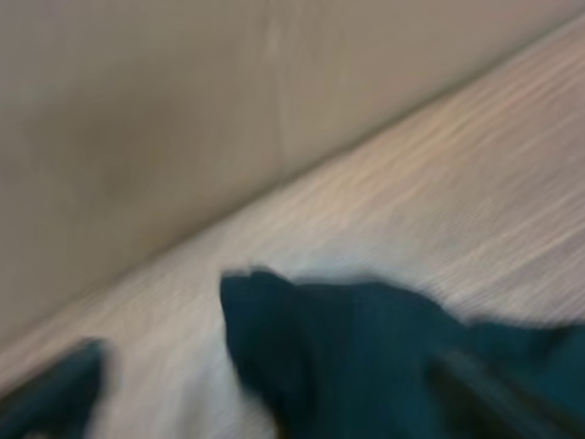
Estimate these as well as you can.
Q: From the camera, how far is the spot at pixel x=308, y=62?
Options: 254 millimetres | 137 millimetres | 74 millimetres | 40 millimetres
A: 254 millimetres
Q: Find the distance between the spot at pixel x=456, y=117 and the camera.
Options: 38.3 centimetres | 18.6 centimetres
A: 38.3 centimetres
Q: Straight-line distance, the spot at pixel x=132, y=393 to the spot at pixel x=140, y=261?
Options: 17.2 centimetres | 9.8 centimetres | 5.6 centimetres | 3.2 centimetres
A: 9.8 centimetres
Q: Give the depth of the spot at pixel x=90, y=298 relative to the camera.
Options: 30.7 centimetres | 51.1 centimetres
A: 30.7 centimetres
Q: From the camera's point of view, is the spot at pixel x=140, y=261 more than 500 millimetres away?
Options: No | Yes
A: No
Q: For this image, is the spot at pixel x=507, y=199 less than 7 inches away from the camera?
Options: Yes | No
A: No
